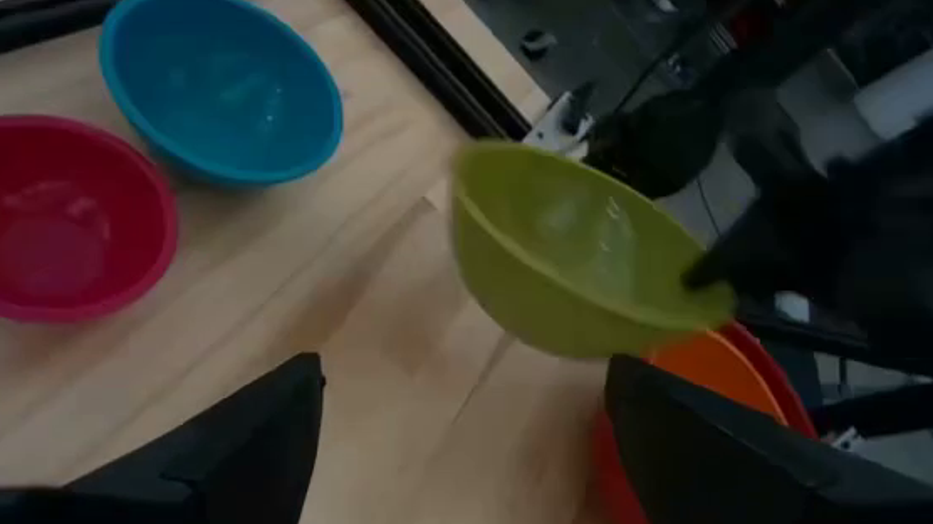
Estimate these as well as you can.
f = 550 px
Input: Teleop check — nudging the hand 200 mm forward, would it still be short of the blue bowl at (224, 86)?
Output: Yes
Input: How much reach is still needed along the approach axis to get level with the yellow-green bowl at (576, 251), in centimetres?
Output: 26.8 cm
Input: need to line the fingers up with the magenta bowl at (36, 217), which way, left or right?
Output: Left
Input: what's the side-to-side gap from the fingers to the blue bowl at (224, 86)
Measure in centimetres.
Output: 15.8 cm to the left
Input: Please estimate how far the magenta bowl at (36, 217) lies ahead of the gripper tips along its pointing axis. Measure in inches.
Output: 7.8 in
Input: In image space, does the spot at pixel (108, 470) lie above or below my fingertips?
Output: Below
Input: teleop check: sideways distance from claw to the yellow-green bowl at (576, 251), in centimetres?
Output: 9.2 cm to the right
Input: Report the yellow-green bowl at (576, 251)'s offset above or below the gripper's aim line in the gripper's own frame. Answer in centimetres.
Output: 4.9 cm down
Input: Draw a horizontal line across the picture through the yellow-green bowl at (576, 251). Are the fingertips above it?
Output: No
